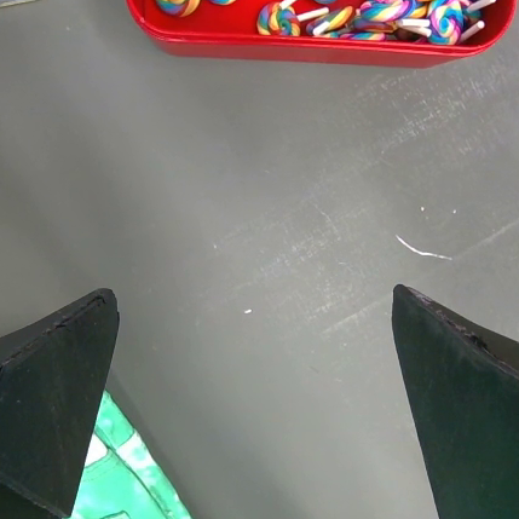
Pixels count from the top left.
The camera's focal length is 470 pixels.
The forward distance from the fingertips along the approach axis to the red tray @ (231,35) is 13.4 cm.
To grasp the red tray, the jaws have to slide left.
